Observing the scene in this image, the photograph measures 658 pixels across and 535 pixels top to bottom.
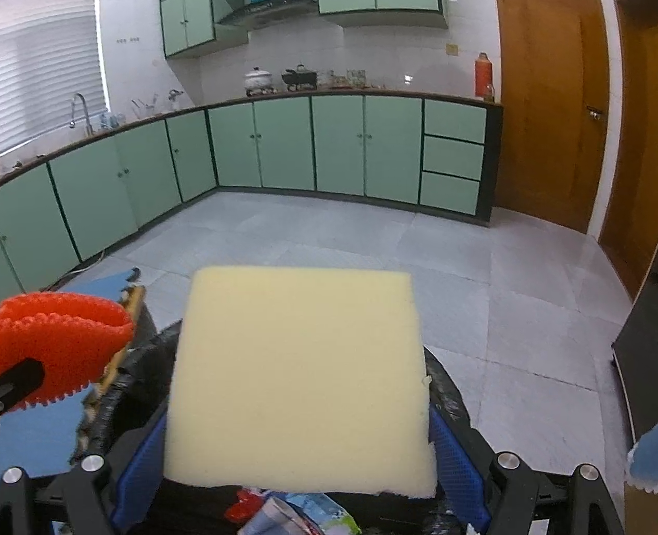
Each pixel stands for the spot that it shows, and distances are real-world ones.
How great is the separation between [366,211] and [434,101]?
2.731 feet

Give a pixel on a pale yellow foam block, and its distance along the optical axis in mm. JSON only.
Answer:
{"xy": [300, 381], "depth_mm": 92}

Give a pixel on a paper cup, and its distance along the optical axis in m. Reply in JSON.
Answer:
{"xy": [280, 525], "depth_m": 0.296}

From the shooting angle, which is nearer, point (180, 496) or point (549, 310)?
point (180, 496)

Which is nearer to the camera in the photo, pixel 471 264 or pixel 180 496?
pixel 180 496

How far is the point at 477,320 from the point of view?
1129 mm

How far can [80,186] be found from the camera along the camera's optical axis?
1.424 meters

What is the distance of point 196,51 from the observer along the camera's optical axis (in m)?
2.271

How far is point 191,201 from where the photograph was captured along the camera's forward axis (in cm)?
244.1

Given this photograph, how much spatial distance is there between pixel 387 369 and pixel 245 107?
2.454 metres

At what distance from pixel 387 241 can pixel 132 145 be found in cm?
172.3

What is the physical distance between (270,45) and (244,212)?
1.609m

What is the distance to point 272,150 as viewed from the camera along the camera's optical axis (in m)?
2.231

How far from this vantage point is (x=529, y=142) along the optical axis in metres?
1.925

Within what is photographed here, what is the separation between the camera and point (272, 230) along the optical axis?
1.833 m

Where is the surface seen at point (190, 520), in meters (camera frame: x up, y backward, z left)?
(-0.274, -0.243, 0.148)

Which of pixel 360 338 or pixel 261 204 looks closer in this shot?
pixel 360 338

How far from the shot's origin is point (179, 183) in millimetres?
2181

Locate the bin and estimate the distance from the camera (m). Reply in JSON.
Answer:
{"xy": [451, 385], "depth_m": 0.261}

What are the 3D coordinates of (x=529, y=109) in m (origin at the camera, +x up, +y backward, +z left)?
(1.203, -1.803, -1.484)
